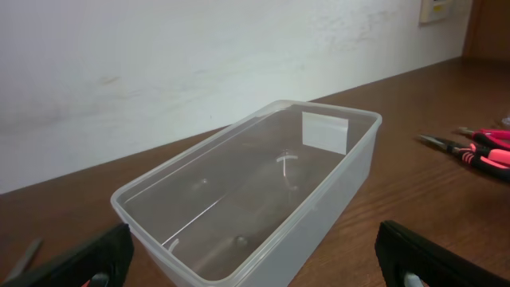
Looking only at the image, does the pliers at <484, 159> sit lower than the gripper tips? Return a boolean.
False
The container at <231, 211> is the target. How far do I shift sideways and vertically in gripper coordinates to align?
Left 1.4 inches and down 7.2 inches
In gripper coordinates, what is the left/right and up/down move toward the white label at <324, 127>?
Right 4.4 inches and down 3.6 inches
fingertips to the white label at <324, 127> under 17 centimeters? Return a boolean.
False
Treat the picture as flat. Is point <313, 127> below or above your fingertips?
Above
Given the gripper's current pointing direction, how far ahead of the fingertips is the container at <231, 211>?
8.8 inches
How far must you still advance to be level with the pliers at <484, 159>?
9.9 inches
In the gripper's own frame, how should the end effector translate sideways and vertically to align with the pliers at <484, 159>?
Right 13.0 inches and down 4.3 inches
